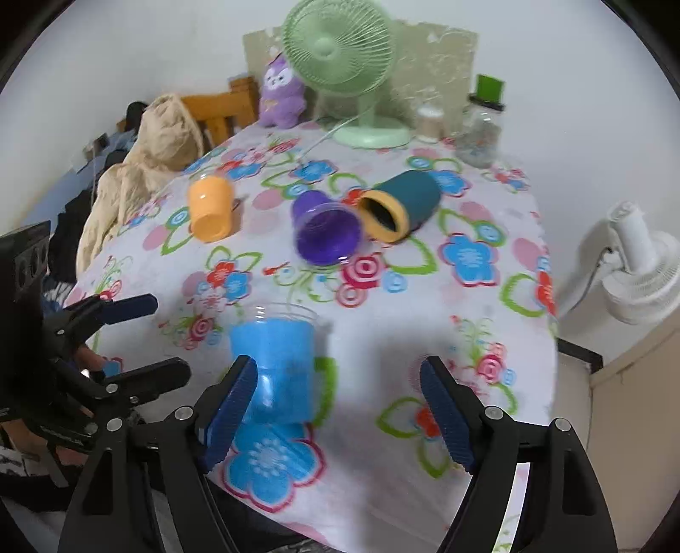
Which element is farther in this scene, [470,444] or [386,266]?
[386,266]

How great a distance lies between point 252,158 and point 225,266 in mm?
298

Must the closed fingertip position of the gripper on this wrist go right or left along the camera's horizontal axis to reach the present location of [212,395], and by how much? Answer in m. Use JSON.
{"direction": "left", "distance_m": 0.046}

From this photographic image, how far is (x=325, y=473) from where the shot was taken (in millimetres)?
168

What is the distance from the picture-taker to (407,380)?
21.0 centimetres

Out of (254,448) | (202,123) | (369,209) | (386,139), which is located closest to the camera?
(254,448)

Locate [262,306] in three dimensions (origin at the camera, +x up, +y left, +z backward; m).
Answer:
(-0.016, 0.077, -0.260)

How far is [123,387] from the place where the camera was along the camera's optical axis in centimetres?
9.3

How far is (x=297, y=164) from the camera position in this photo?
42.7 centimetres

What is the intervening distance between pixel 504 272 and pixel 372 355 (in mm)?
194

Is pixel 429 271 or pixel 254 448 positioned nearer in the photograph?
pixel 254 448

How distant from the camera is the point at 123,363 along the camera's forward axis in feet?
0.726

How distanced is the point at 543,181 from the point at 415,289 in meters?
0.542

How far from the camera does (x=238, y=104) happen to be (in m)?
0.585

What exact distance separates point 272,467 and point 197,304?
0.190 meters

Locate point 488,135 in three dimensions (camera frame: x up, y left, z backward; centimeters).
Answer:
(28.3, -27.5, -35.5)

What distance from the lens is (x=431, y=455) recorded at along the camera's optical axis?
0.171 m

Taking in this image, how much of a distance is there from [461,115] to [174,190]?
0.642 m

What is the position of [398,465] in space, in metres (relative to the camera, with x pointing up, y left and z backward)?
(-0.137, -0.048, -0.169)

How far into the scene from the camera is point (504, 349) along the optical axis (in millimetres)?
216

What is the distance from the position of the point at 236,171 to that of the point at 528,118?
640 mm

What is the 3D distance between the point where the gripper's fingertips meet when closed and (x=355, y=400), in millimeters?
92

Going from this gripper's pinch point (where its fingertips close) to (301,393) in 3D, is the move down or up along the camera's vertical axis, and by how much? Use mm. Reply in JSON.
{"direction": "down", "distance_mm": 33}

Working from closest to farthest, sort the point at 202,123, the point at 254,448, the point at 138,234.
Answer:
the point at 254,448, the point at 138,234, the point at 202,123

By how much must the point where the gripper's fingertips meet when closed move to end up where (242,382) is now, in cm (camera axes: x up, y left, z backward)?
(0.0, 4.0, 3.3)

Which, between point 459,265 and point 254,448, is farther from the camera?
point 459,265

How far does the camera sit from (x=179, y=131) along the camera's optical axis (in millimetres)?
633
